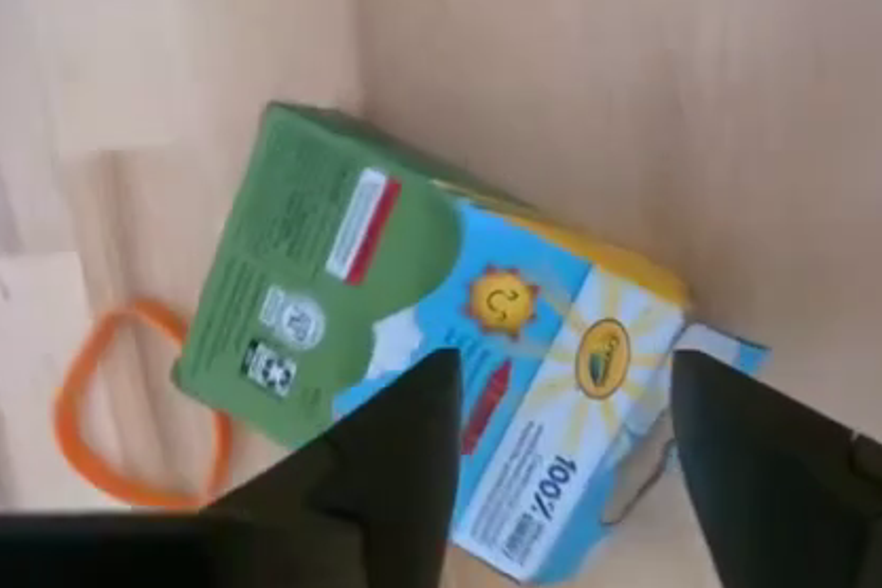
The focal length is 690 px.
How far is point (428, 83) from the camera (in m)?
0.16
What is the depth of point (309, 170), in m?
0.14
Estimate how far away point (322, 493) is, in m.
0.06
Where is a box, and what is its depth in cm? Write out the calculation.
Location: (383, 263)
Edge pixels: (218, 245), (634, 444)
Size in the image = √((634 − 218)² + (444 − 245)²) = 461 px
Real size ≈ 9.7 cm
Distance from the camera = focal length × real size / size in the image = 690 × 9.7 / 461 = 14.5 cm
